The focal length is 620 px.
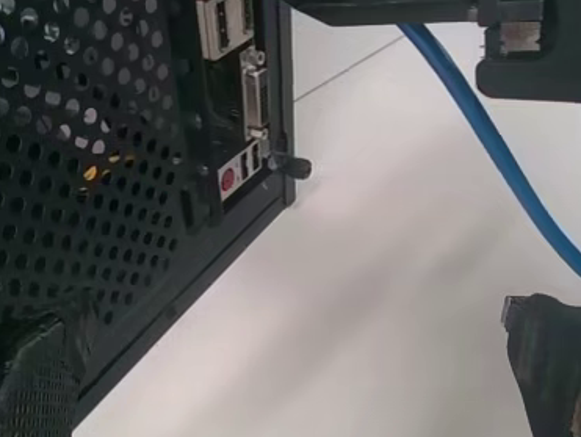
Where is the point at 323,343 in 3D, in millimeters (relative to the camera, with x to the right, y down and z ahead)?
(13, 49, 240)

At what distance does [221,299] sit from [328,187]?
0.09 m

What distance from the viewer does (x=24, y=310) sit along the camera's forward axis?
7.07 inches

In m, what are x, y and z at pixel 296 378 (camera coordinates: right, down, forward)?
(0.002, 0.060, 0.227)

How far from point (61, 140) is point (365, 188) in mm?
178

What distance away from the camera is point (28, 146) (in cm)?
16.8

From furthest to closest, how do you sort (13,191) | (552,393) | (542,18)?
(13,191) > (542,18) > (552,393)

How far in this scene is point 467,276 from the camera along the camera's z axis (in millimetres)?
266

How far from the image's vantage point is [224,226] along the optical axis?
0.884 feet

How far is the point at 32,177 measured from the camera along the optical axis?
0.17 m

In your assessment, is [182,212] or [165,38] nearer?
[165,38]

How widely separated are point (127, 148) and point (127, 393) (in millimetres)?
91

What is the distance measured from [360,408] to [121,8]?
152 millimetres

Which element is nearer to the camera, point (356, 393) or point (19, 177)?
point (19, 177)

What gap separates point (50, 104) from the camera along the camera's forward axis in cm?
17.1

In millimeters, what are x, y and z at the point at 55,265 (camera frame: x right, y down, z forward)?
(-73, 15, 188)

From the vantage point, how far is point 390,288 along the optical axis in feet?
0.86

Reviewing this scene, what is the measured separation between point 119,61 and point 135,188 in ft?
0.15

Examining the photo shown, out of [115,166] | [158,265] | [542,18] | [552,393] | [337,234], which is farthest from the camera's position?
[337,234]

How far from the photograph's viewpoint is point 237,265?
0.28m

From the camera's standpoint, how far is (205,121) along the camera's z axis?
0.23 metres

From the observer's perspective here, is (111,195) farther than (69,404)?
Yes
